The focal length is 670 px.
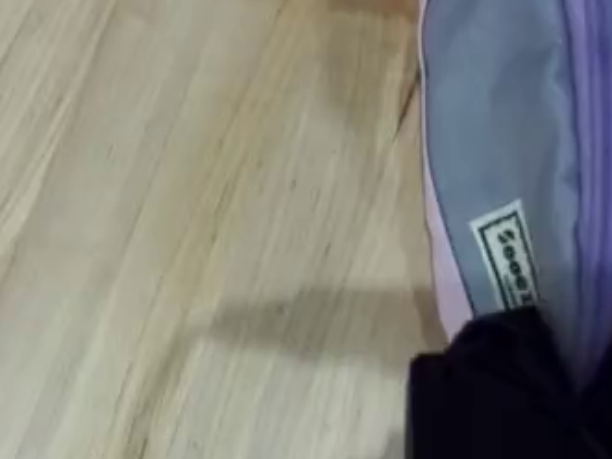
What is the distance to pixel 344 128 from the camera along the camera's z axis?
282 mm

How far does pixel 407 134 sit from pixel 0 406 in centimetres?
19.6

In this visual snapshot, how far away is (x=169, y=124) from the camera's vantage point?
0.30 m

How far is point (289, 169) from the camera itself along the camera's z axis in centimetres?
28.2

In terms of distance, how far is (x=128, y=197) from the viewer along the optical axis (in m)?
0.29

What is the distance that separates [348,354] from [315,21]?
0.14 metres

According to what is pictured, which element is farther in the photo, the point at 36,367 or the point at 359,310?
the point at 36,367

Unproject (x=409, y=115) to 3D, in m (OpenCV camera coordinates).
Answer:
(0.043, -0.047, 0.277)

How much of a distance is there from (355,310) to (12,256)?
14.5cm

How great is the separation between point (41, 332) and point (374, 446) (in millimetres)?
143

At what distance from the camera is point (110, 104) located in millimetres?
305

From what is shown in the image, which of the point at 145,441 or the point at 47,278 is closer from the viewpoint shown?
the point at 145,441

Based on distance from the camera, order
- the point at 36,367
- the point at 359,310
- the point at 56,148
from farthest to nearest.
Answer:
the point at 56,148 → the point at 36,367 → the point at 359,310

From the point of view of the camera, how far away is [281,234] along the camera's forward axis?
0.28m

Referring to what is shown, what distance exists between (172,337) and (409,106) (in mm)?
134

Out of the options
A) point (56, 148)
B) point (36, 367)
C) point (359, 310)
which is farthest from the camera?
point (56, 148)

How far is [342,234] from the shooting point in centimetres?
27.2

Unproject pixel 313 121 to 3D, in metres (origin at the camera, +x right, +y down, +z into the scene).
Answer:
(0.004, -0.045, 0.285)

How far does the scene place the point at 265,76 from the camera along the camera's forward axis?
0.29 metres

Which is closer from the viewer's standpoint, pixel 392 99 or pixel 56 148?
pixel 392 99

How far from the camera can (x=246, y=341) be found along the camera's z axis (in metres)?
0.27

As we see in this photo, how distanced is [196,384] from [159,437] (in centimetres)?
2.5

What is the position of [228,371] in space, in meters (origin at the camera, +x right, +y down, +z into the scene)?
(-0.030, 0.056, 0.268)
